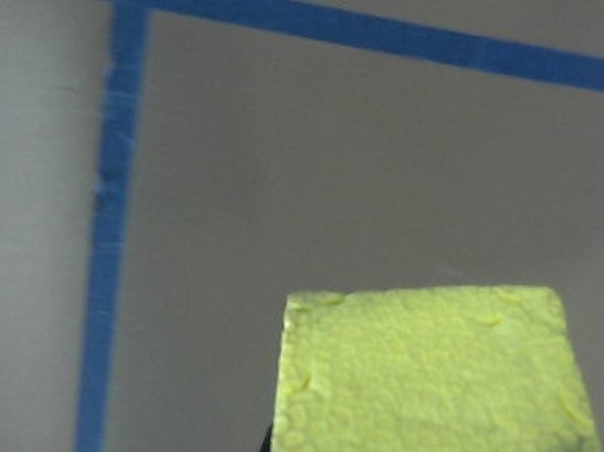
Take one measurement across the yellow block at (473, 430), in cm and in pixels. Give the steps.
Real size ≈ 5.5 cm
Opposite edges: (273, 430), (595, 430)
Size in pixels = 595 − 273 = 322 px
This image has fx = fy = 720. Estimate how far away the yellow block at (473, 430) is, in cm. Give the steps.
Distance from the camera = focal length × real size / size in pixels = 720 × 5.5 / 322 = 12.3 cm
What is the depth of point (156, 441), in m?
0.261
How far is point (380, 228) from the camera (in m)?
0.231
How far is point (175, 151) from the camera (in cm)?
21.5
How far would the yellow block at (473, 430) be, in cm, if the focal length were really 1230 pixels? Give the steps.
Distance from the camera = focal length × real size / size in pixels = 1230 × 5.5 / 322 = 21.0 cm
